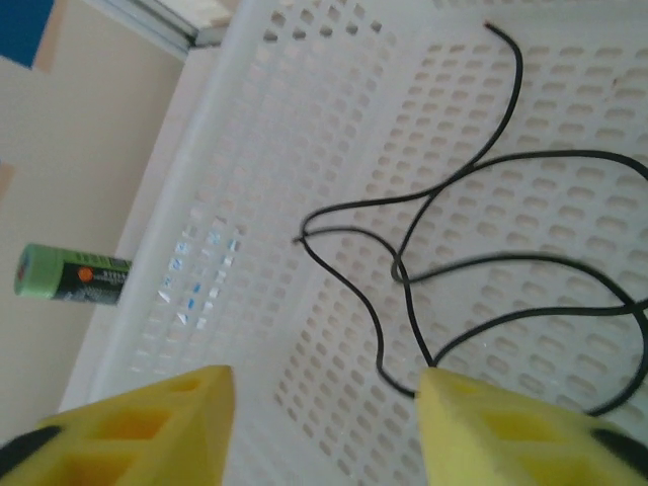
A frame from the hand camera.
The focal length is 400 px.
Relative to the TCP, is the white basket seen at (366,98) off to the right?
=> yes
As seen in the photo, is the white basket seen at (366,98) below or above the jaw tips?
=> above
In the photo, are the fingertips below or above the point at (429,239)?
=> below
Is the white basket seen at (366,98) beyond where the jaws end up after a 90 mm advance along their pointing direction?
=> yes
